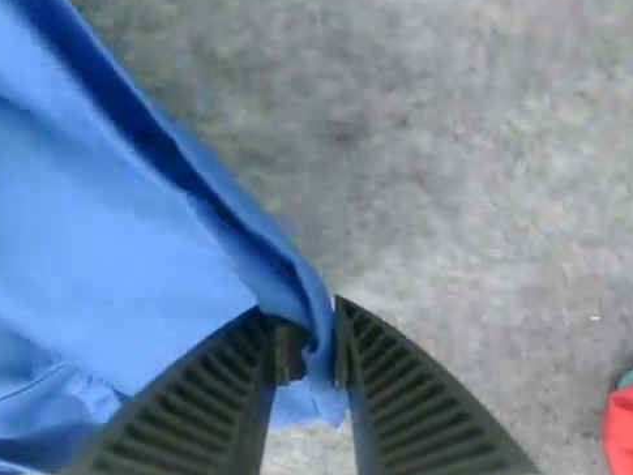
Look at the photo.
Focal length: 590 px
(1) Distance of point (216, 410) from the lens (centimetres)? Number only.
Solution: 9.7
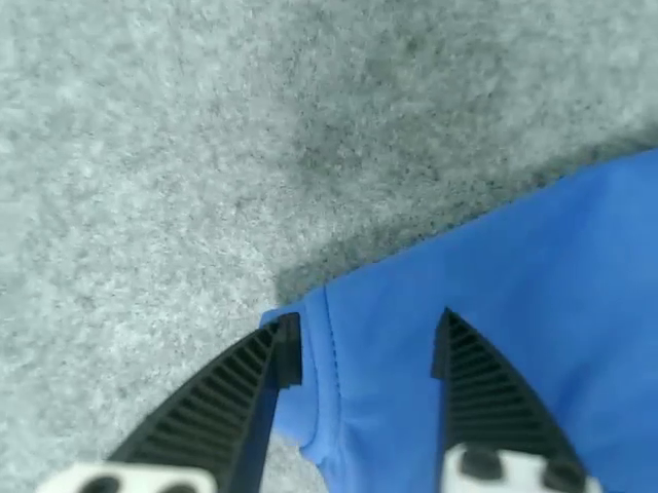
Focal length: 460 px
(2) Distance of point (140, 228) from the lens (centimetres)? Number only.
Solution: 16.9
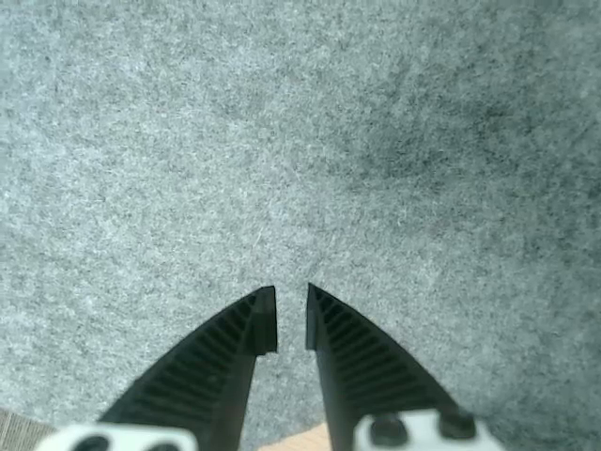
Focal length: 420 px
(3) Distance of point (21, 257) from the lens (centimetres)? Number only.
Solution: 21.0
